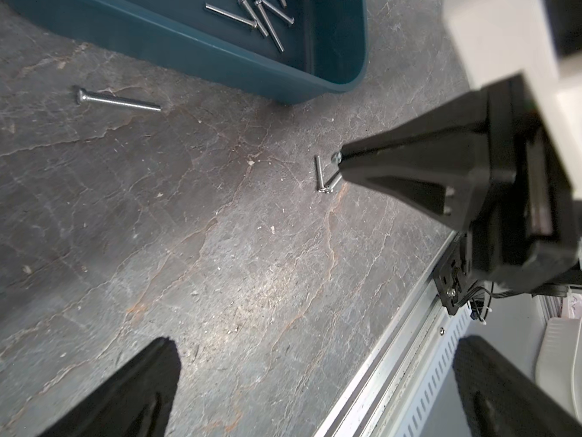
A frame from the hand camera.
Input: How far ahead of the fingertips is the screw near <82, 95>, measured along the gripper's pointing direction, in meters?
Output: 0.104 m.
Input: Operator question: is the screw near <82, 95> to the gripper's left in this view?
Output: Yes.
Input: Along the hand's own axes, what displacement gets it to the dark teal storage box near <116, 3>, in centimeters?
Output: 8.4 cm left, 9.9 cm up, 8.3 cm forward.
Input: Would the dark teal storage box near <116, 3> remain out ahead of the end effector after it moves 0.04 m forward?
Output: Yes.
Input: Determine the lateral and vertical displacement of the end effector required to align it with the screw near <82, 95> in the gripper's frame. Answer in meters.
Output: 0.128 m left, 0.060 m up.
